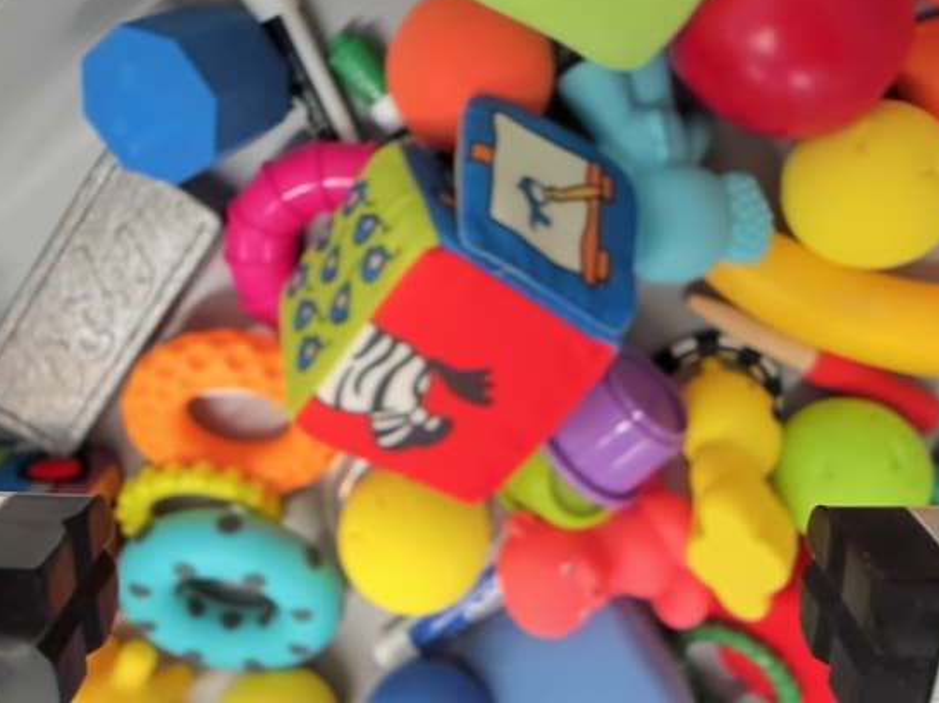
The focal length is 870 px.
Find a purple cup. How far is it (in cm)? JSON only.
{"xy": [621, 428], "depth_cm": 32.5}
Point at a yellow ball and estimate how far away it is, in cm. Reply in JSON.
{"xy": [411, 540], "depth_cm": 33.3}
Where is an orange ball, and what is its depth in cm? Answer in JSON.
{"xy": [466, 59], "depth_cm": 29.1}
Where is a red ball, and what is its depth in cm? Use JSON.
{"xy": [793, 16], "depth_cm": 27.9}
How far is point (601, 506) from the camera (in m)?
0.341
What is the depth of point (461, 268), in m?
0.242
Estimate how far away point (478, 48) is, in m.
0.291
